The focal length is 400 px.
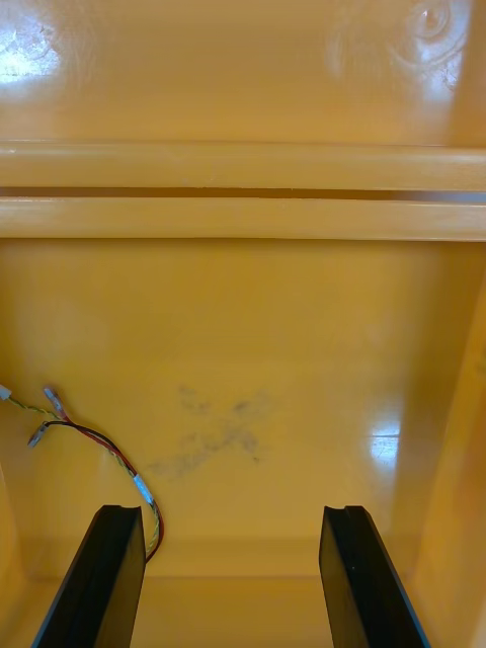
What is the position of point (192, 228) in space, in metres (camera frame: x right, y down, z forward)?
(-0.016, -0.036, 0.152)

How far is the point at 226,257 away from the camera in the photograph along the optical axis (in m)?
0.219

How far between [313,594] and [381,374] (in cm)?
18.3

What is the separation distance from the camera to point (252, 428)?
25.9 centimetres

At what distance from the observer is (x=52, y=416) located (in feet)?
0.827

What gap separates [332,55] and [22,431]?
10.94 inches

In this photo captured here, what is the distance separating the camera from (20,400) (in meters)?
0.248

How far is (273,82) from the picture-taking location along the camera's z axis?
19.1 centimetres

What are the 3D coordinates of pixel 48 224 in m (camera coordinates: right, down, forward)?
(-0.070, -0.037, 0.150)

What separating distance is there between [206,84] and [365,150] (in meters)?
0.092

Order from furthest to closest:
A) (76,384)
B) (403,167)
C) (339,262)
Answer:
(76,384)
(339,262)
(403,167)

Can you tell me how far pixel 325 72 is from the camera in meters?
0.190

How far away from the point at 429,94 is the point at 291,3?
0.080m

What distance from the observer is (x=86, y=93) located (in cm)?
19.0

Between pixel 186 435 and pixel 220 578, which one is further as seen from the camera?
pixel 220 578

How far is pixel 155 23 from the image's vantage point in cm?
18.1

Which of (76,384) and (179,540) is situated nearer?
(76,384)

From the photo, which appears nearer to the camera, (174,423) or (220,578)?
(174,423)

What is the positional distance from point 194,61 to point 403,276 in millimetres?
155

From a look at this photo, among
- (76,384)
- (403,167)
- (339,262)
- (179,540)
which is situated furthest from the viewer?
(179,540)

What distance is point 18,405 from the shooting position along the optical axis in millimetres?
248

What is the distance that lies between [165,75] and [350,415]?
21.9 centimetres

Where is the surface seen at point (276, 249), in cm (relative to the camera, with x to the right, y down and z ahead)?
(2.3, -4.0, 21.8)
